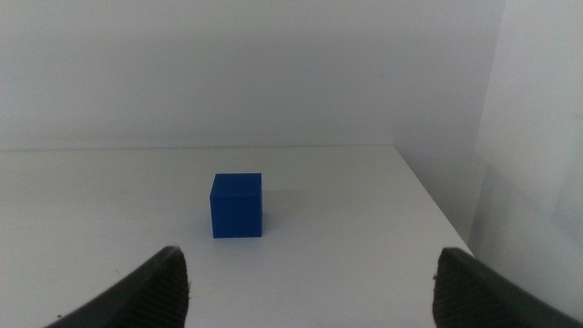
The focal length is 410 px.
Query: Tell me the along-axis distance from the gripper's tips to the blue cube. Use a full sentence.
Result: The approach depth from the fingertips to the blue cube is about 27.3 centimetres.
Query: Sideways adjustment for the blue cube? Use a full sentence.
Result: Seen from the wrist camera, the blue cube is offset from the fingertips by 6.2 centimetres to the left.
